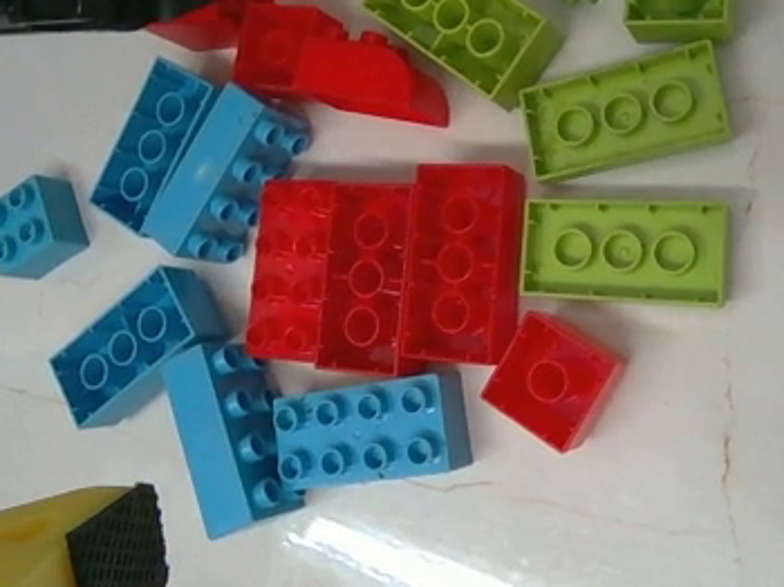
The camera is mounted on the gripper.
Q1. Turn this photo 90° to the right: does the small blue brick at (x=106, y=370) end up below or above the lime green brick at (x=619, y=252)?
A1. Above.

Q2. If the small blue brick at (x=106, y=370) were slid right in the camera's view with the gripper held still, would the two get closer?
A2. Yes.

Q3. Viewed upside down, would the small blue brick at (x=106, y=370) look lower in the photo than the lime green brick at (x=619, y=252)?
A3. No.

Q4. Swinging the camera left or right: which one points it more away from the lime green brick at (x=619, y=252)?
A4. Left.

